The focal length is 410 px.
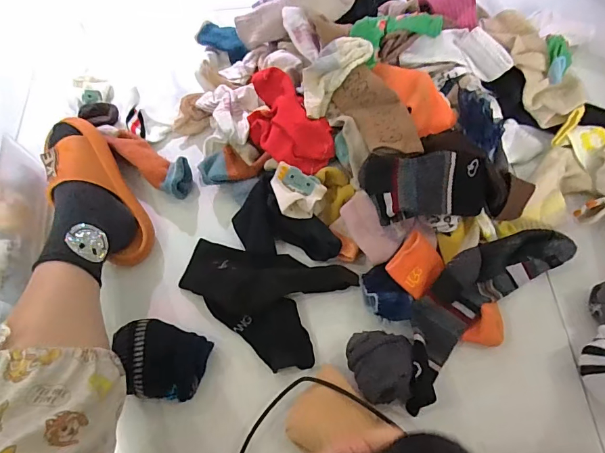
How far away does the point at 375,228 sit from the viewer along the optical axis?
0.526m

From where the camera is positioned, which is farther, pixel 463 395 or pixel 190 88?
pixel 190 88

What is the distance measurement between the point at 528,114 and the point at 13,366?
0.724 meters

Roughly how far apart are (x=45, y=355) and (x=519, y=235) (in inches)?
21.80

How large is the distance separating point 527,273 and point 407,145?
234mm

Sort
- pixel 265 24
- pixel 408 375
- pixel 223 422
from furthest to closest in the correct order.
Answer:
pixel 265 24 → pixel 223 422 → pixel 408 375

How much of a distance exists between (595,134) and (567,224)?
14.3 cm

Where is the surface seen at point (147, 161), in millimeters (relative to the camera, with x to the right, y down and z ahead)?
(-232, -97, 606)

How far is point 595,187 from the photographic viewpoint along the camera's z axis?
575mm

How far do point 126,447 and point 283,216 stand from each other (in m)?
0.348

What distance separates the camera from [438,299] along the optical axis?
0.512 meters

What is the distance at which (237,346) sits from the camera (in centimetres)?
52.8

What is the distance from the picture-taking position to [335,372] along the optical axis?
1.612 ft

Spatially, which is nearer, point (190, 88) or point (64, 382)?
point (64, 382)

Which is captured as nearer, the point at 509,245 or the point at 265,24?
the point at 509,245

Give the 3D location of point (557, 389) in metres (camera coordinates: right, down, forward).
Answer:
(0.313, 0.200, 0.496)

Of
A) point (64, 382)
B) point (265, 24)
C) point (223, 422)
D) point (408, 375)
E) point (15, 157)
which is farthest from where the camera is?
point (265, 24)

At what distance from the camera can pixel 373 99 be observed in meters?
0.560

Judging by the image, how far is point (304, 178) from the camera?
0.552m

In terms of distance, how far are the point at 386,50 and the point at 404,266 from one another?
1.064 ft

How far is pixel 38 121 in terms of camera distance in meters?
0.680

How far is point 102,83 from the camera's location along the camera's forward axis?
0.712 metres

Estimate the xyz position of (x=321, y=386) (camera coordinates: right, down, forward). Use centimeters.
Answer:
(2.3, 19.1, 48.3)
